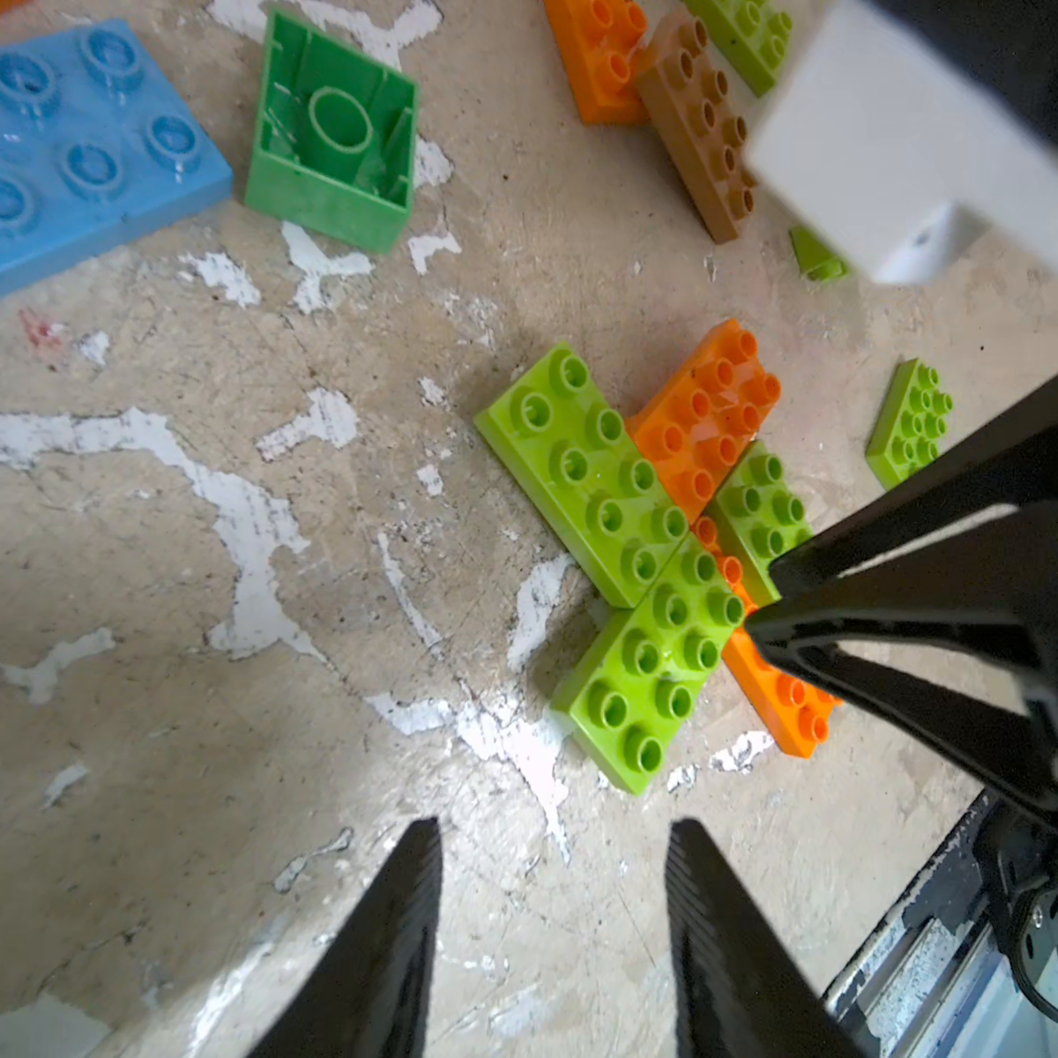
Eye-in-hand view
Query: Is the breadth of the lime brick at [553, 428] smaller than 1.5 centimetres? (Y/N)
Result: N
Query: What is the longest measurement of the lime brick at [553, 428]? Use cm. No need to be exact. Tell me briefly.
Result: About 6 centimetres, I think.
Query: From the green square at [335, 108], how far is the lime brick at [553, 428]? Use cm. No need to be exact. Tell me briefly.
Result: Approximately 8 centimetres.
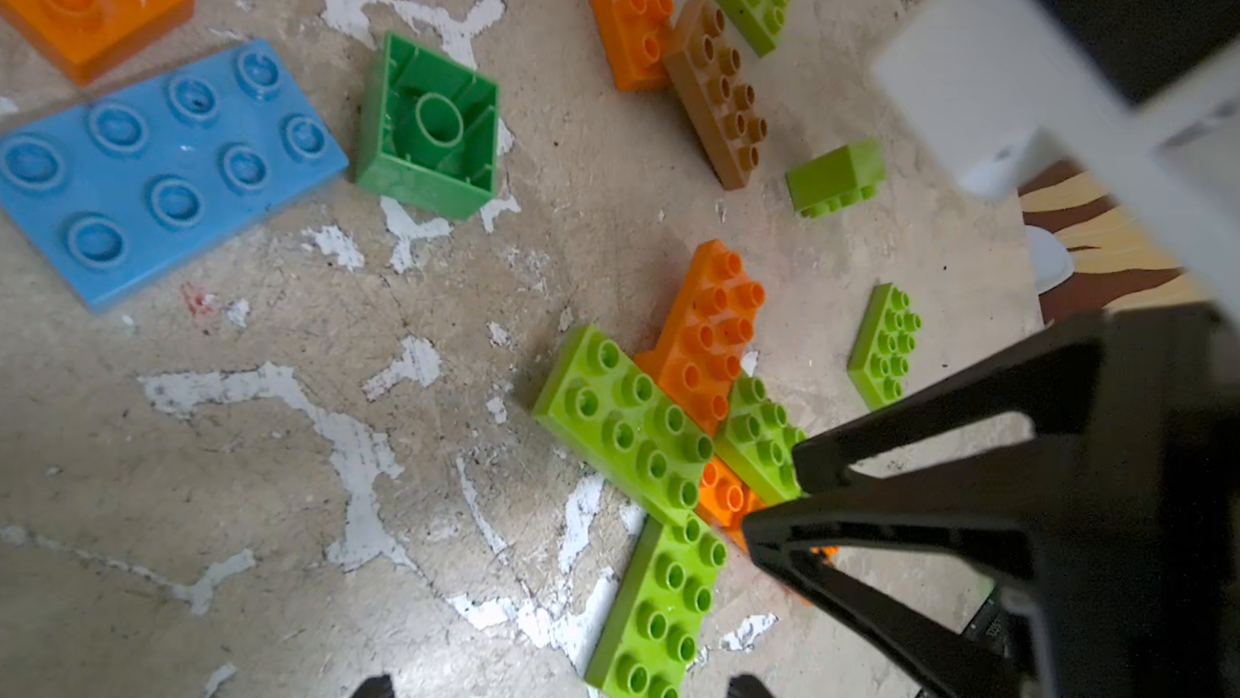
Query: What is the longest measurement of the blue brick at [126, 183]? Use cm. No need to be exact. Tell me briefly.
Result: About 6 centimetres, I think.
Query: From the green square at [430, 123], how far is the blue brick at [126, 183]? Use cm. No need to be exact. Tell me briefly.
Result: Approximately 7 centimetres.
